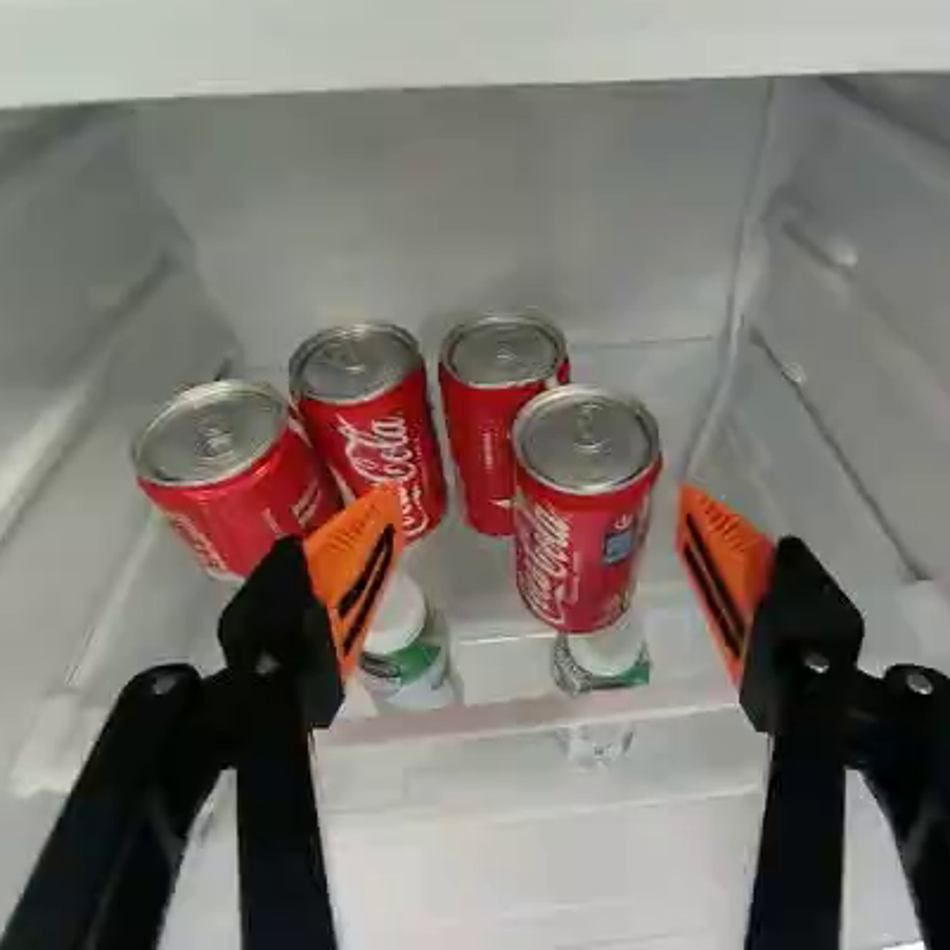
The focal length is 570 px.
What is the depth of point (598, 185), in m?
0.358
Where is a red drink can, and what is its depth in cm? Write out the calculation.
Position in the image: (581, 439)
Edge pixels: (515, 509), (647, 509)
Apparent size = 647 − 515 = 132 px
Real size ≈ 4.8 cm
Depth = focal length × real size / apparent size = 570 × 4.8 / 132 = 20.7 cm
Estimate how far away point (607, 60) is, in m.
0.078
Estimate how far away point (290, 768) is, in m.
0.099
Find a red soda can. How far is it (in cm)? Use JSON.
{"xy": [498, 358], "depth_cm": 23.9}
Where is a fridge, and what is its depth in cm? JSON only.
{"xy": [873, 167], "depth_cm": 28.2}
